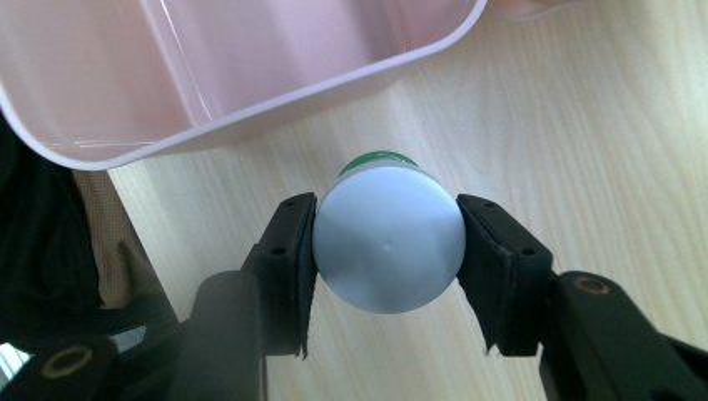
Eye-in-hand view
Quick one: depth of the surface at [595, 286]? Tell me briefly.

Roughly 66 mm from the viewpoint.

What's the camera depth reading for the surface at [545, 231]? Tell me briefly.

It's about 254 mm away.

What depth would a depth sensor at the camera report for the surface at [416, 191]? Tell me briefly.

Approximately 89 mm.

